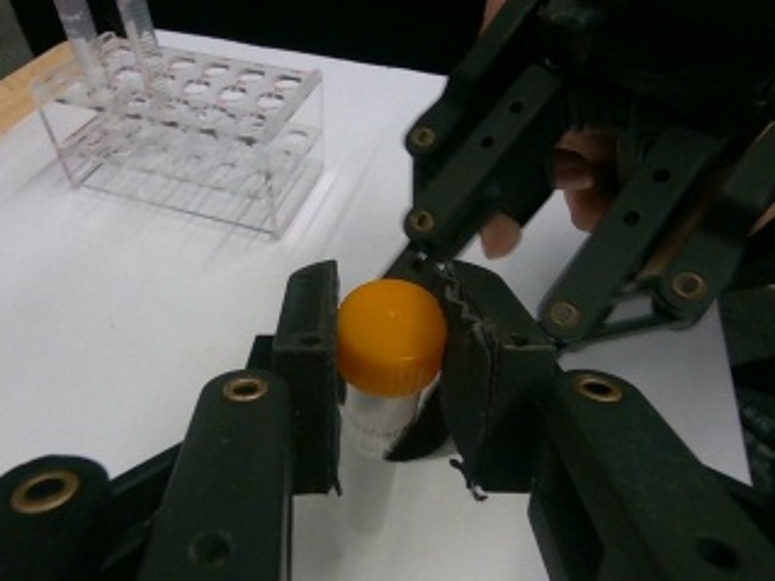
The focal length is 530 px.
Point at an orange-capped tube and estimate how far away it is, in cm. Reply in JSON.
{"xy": [392, 329], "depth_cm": 8.6}
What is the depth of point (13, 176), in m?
0.366
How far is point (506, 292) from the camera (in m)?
0.089
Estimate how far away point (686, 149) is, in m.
0.108
